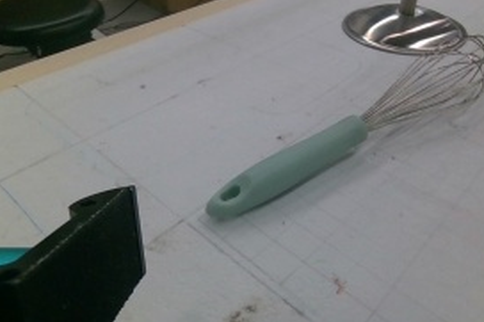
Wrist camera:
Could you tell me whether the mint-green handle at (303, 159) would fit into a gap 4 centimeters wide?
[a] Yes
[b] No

[a] Yes

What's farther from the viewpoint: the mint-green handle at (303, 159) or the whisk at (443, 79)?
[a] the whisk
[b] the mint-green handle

[a] the whisk

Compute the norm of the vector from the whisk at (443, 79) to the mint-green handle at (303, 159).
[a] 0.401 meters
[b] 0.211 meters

[b] 0.211 meters

